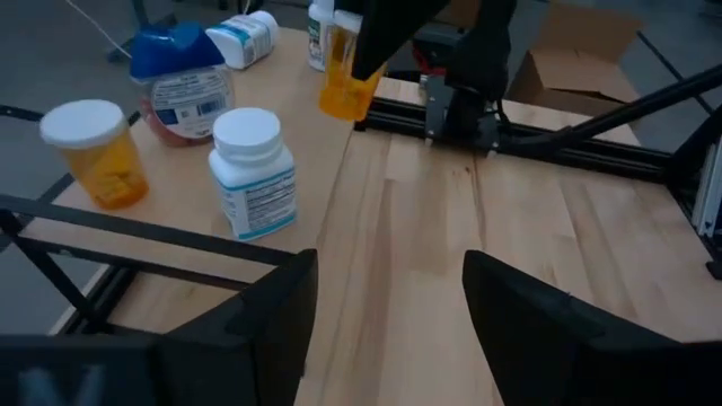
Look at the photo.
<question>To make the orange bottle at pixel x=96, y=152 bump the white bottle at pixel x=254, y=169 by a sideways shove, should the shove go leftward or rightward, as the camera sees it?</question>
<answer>rightward</answer>
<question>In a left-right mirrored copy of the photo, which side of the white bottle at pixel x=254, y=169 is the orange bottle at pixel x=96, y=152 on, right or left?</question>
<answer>right</answer>
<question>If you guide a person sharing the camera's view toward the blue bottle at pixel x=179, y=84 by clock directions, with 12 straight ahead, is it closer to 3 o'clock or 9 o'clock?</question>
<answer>9 o'clock</answer>
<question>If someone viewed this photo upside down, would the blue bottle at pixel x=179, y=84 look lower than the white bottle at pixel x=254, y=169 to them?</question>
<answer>yes</answer>
